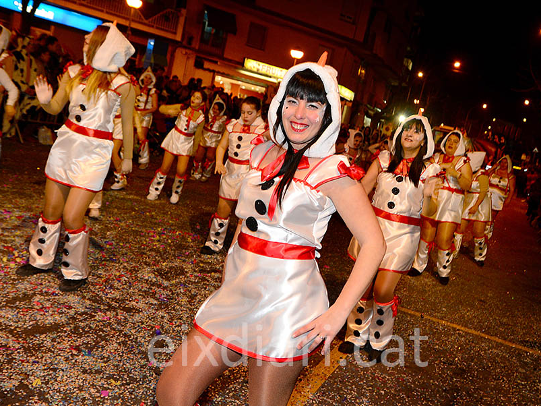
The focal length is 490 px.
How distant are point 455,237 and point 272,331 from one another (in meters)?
7.59

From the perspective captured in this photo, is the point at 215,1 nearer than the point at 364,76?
Yes

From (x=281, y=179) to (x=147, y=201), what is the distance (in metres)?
6.70

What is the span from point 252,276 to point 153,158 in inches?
493

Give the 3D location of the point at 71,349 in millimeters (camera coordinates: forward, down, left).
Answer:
(3494, 1034, 1406)

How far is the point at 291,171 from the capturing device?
2.11 m

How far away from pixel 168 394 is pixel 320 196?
3.42 ft

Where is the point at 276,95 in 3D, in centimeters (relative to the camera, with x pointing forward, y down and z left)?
(232, -51, -3)

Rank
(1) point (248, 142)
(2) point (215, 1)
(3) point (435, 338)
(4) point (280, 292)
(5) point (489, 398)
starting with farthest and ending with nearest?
(2) point (215, 1), (1) point (248, 142), (3) point (435, 338), (5) point (489, 398), (4) point (280, 292)

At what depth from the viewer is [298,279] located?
6.79ft

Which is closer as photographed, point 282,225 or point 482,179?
point 282,225

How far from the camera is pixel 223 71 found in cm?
2989

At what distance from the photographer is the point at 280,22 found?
30.2 metres

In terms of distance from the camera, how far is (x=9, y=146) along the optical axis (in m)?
10.3

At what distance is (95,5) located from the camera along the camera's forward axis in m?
25.7

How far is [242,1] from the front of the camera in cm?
2899

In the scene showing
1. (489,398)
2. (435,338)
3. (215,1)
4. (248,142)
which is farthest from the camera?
(215,1)

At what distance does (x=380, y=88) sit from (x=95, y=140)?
4358 centimetres

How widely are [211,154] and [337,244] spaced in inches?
191

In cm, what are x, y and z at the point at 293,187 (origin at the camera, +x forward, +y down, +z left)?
(210, -6, -10)

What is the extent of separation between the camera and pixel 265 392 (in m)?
2.06

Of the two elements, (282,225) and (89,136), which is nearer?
(282,225)

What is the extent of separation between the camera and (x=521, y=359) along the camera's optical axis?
5248mm
